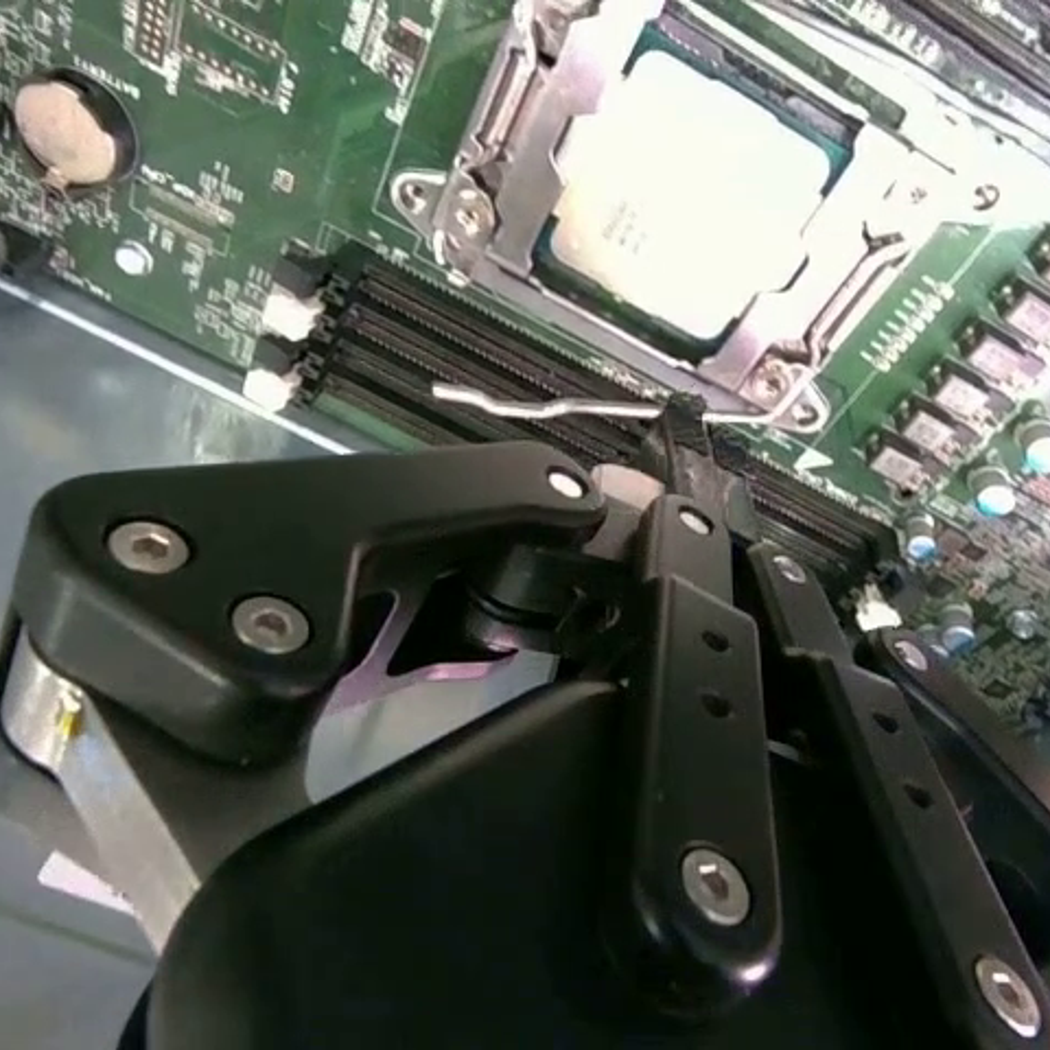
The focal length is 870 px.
How broad is the cpu (mm)? Answer in JSON. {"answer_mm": 48}
Camera distance of the cpu (mm)? Answer in JSON. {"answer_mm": 157}
What depth would a depth sensor at the camera report for the board (mm)? Answer in JSON. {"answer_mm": 172}
Now find how far the cpu @ x=679, y=184 is from the board @ x=206, y=132. Give it in mm. Answer in JSON. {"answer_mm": 96}
